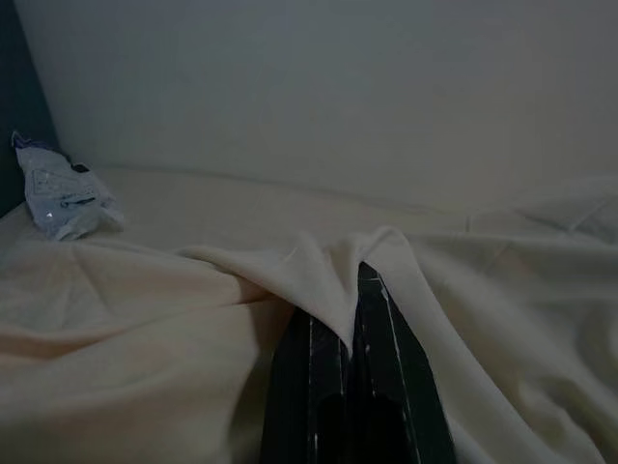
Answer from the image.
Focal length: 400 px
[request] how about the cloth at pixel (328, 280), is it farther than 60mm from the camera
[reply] yes
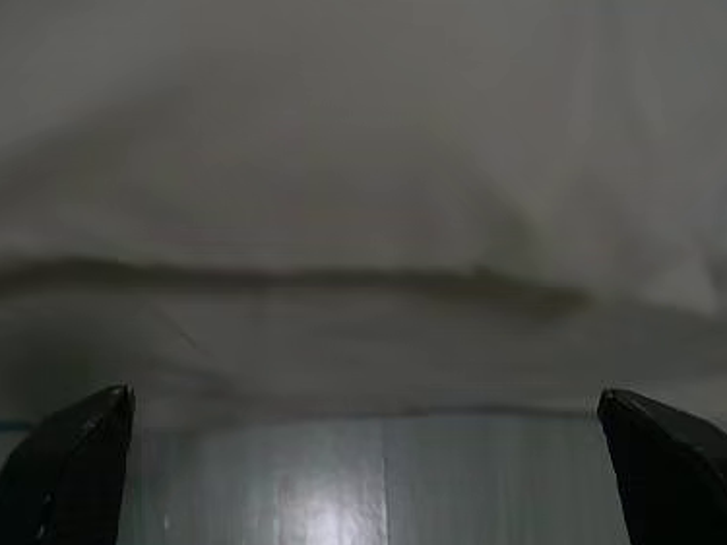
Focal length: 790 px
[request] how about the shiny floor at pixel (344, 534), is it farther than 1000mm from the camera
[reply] no
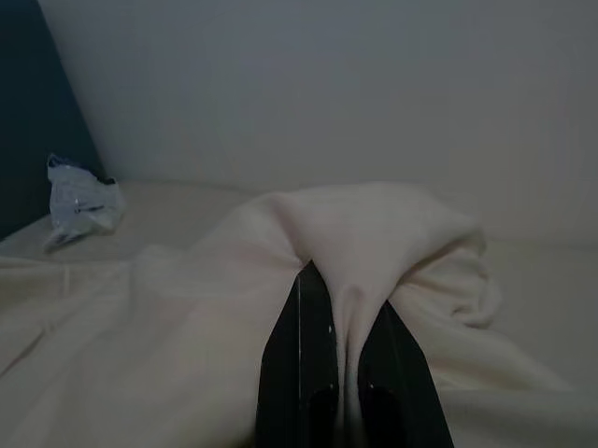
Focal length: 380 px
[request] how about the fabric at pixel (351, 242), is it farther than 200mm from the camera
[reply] no
